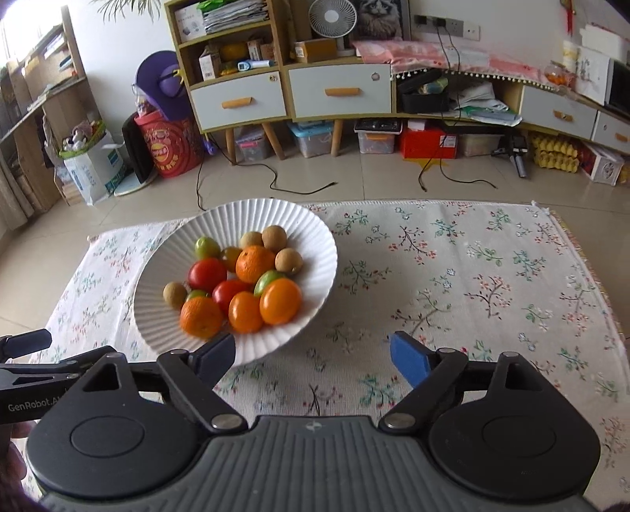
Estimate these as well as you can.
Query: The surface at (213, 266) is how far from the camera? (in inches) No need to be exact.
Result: 11in
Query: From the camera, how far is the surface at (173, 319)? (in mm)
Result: 252mm
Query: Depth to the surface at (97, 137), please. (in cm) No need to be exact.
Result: 108cm
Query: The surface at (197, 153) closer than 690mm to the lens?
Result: no
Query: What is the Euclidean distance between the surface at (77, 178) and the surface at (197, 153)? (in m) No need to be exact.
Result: 0.70m
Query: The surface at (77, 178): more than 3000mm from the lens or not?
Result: no
